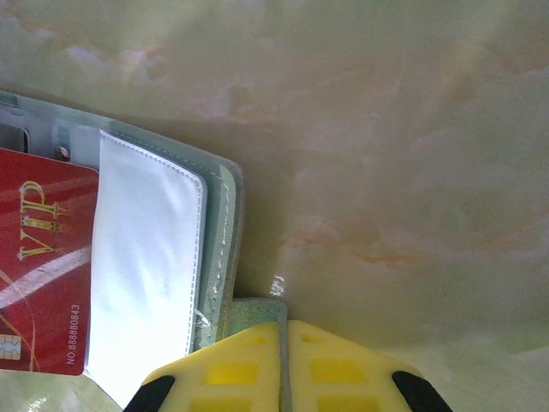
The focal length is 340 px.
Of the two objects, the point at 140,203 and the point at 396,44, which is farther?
the point at 140,203

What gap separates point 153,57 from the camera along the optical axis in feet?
0.313

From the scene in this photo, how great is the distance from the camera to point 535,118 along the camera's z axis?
2.49 inches

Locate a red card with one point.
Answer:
(39, 257)

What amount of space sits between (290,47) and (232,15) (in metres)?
0.018

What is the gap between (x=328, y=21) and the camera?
75mm

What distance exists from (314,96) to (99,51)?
72 millimetres

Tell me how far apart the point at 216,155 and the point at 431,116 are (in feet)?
0.176

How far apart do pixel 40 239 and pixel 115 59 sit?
6.5cm

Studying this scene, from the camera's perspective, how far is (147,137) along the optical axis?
9.9cm

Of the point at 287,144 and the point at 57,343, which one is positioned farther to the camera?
the point at 57,343

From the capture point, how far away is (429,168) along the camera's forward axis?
0.072 m

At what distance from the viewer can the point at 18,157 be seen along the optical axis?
0.346 ft

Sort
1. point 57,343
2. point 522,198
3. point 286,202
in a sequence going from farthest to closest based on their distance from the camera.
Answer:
point 57,343
point 286,202
point 522,198

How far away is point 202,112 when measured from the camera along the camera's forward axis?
92 mm

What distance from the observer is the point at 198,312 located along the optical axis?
0.317 ft

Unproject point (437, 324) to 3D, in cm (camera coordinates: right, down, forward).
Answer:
(3.8, 2.8, 7.8)

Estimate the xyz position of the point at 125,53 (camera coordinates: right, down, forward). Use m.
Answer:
(-0.045, -0.046, 0.099)
